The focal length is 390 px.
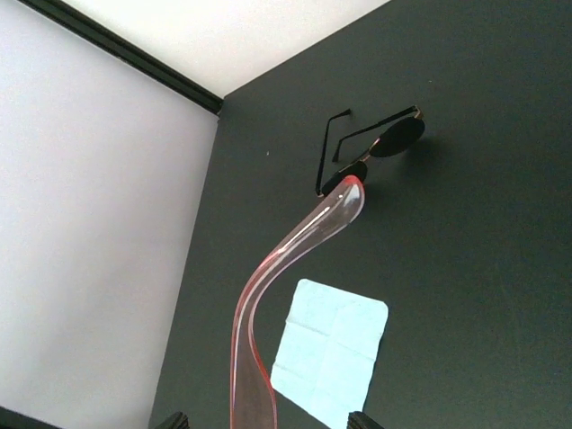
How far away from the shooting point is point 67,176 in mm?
663

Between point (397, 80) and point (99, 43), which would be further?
point (99, 43)

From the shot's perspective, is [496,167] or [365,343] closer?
[496,167]

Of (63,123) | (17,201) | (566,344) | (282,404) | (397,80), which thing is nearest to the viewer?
(566,344)

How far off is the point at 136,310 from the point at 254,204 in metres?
0.319

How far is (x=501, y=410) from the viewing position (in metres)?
0.306

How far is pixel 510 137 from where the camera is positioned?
0.372 meters

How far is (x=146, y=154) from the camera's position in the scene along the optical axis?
771 millimetres

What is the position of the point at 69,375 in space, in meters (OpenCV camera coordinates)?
(-0.365, 0.272, 0.630)

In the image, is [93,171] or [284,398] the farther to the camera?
[93,171]

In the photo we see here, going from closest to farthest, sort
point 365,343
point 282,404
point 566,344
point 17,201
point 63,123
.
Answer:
point 566,344, point 365,343, point 282,404, point 17,201, point 63,123

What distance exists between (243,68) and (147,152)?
0.838ft

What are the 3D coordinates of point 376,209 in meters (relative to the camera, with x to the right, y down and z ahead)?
(0.103, -0.006, 0.455)

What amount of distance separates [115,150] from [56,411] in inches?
18.31

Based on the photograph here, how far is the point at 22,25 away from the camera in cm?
63.8

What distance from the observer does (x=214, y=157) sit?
0.787 meters

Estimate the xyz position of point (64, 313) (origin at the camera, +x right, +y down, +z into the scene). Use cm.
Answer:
(-37.7, 16.8, 63.6)

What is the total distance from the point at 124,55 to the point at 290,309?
593 millimetres

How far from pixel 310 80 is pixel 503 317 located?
1.478 feet

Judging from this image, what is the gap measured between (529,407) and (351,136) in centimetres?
31.4

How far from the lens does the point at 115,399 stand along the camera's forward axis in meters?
0.677

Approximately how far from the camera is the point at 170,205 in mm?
796

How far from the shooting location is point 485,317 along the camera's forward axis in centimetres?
33.6
